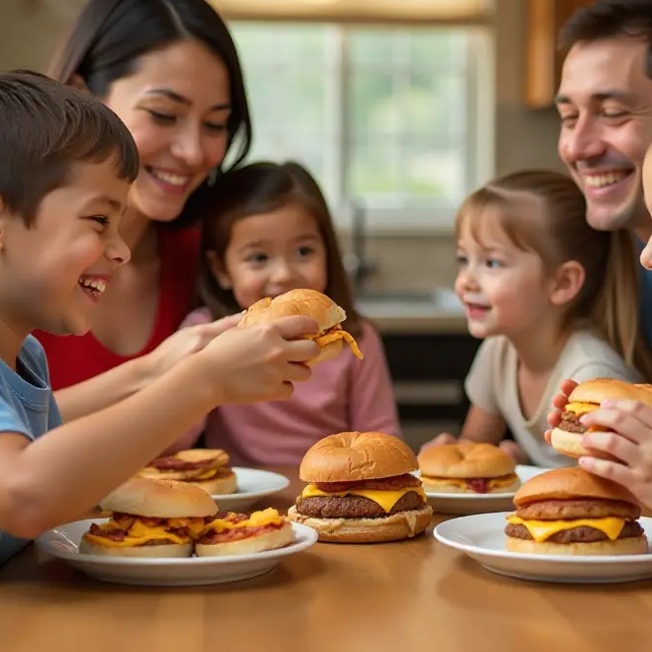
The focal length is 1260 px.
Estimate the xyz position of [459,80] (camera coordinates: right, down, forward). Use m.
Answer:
(0.66, -1.22, 6.18)

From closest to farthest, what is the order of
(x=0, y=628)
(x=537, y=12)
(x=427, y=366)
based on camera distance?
(x=0, y=628) < (x=427, y=366) < (x=537, y=12)

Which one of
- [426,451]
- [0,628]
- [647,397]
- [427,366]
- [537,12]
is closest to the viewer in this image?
[0,628]

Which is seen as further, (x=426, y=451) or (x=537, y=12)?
(x=537, y=12)

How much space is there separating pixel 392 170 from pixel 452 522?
4858 millimetres

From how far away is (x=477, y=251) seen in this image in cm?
235

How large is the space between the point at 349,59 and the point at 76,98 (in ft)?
15.5

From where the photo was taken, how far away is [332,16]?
5.94 meters

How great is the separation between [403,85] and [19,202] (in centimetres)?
491

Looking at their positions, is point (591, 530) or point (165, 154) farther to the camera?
point (165, 154)

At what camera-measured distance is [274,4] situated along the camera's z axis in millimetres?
5907

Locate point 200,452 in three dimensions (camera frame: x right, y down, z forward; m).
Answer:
(-0.18, 0.18, 1.79)

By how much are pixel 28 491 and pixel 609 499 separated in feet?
1.87

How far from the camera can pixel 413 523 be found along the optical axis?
1484mm

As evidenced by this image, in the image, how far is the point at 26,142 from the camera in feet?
4.69

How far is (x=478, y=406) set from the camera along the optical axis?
8.18 feet

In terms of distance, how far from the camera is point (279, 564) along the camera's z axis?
1352mm

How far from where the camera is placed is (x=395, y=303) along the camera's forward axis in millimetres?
5556

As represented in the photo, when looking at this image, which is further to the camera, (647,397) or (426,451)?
(426,451)

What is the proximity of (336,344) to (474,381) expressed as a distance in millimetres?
1133

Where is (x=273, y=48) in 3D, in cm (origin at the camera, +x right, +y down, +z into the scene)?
(-26, -135, 612)

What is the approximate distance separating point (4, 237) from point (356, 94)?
16.0 feet

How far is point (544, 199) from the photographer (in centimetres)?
232
